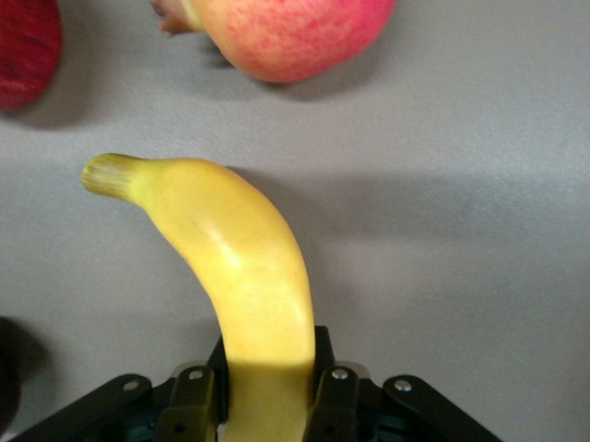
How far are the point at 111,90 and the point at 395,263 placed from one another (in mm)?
155

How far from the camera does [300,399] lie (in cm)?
12.2

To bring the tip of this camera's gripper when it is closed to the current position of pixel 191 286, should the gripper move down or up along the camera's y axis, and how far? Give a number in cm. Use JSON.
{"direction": "up", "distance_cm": 3.3}

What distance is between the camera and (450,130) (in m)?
0.166

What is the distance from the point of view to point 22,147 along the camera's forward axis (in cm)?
16.3

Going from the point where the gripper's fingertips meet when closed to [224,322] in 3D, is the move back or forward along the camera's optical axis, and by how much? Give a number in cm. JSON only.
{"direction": "back", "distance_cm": 4.1}

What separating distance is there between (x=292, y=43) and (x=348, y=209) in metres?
0.081

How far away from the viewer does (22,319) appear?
172 millimetres

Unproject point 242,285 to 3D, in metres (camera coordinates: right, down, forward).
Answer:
(-0.018, 0.020, 0.119)

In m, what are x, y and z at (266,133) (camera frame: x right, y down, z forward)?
(-0.014, -0.042, 0.165)

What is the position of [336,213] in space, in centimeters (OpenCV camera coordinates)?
(1.8, -0.6, 17.0)

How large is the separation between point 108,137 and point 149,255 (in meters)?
0.058

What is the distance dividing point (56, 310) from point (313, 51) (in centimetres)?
16.7

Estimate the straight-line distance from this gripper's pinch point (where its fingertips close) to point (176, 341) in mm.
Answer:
50

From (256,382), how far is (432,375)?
0.345ft

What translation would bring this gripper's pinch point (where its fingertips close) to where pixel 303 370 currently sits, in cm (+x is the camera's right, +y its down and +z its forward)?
(1.2, -1.2, -4.2)

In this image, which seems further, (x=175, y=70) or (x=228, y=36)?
(x=175, y=70)

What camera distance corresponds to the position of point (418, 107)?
0.541ft

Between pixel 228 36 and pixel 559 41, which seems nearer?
pixel 228 36

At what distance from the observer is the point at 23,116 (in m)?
0.161

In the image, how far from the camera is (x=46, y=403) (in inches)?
6.96

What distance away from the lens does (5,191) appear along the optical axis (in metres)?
0.165

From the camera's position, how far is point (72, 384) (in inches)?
6.93

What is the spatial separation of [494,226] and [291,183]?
3.95 inches

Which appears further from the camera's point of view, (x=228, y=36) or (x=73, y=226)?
(x=73, y=226)
